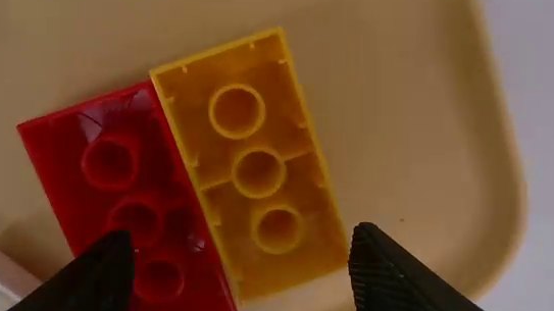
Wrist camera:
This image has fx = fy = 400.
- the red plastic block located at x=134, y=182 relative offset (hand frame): 2.7 centimeters to the left, 1.3 centimeters up, 0.9 centimeters forward
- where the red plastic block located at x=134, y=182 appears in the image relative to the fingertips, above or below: above
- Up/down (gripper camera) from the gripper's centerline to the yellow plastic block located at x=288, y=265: down
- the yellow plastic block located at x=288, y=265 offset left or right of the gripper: 1.2 centimeters to the right
